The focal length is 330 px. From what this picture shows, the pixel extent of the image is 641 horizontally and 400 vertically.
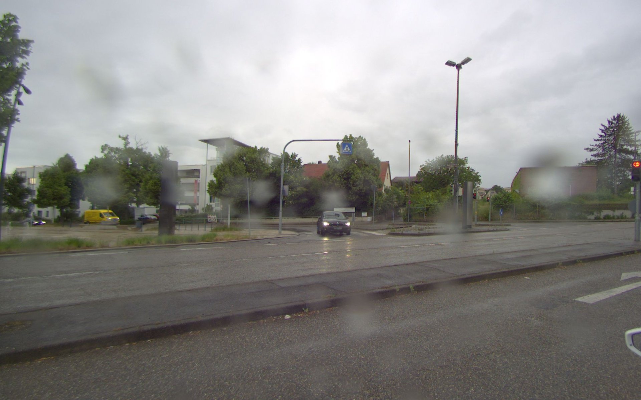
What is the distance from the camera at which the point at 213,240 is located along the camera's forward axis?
13.8 meters

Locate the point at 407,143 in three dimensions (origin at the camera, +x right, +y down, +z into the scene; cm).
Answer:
(1095, -732, 4264)

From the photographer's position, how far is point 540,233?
16.6 metres

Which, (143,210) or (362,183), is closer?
(362,183)

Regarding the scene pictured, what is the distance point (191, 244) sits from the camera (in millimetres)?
11990

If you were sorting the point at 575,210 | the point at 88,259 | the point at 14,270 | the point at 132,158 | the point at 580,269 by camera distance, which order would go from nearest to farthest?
the point at 14,270 → the point at 580,269 → the point at 88,259 → the point at 575,210 → the point at 132,158

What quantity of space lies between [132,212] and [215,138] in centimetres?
2098

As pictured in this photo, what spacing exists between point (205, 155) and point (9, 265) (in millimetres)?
65320

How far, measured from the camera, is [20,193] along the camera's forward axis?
46.4 metres

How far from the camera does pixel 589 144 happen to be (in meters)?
66.6

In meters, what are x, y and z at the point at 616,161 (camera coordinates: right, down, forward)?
(56.68, -7.61, 63.42)

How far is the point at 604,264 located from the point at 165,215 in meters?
22.6

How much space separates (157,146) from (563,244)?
32.4m

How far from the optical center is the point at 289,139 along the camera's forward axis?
23.4 metres

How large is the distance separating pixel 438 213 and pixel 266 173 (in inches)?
957

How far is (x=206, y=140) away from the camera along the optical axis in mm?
69190

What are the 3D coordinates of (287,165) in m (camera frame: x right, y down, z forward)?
(-7.16, -7.16, 66.19)

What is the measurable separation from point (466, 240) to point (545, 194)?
109 feet

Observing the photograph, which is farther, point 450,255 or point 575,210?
point 575,210

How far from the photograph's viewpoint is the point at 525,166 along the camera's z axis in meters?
72.1

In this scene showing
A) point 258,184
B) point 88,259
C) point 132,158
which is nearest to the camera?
point 88,259

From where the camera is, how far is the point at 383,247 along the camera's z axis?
1102 centimetres

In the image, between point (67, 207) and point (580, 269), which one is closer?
point (580, 269)
